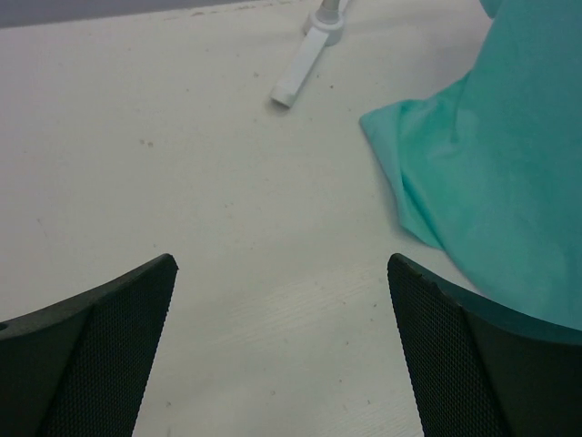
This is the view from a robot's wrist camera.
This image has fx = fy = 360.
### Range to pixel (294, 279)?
approx. 0.379 m

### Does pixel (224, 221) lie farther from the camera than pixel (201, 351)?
yes

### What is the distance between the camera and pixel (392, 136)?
approx. 0.461 m

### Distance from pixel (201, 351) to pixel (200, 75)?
approx. 0.365 m

